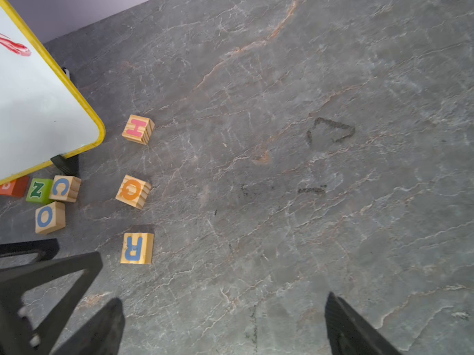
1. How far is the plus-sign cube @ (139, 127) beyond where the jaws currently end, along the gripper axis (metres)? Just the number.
0.227
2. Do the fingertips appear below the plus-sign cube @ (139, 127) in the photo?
yes
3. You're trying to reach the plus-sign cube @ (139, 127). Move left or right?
left
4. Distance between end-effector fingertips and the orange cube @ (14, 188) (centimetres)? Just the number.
35.9
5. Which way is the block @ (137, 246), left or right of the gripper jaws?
left
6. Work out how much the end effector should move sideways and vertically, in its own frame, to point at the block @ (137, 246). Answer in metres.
0.094 left, 0.084 down
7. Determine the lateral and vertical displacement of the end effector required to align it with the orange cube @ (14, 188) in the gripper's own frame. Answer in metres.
0.284 left, 0.062 down
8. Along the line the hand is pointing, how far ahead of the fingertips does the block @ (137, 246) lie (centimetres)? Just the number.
13.1
